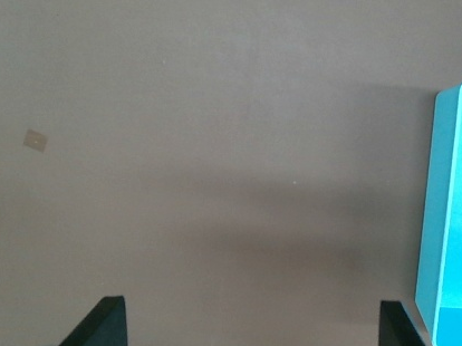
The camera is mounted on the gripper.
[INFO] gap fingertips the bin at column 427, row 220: 44.8 centimeters
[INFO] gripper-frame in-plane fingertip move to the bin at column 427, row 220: 20.2 centimeters right, 7.4 centimeters down
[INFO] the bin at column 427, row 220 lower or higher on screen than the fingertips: higher
